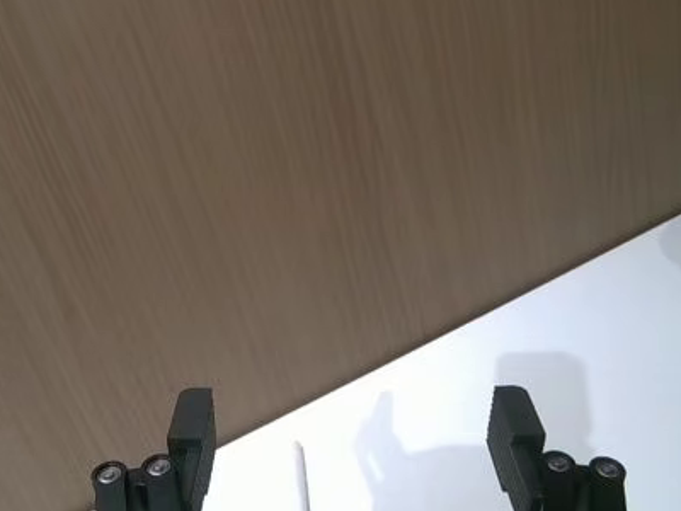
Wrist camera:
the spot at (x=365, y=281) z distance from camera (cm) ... 45
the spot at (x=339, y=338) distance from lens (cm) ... 45
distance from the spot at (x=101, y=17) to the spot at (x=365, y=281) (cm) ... 23
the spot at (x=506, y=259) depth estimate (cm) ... 50
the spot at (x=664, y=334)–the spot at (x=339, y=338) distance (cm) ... 21
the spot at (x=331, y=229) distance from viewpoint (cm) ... 43
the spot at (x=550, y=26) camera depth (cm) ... 46
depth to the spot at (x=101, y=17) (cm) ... 34
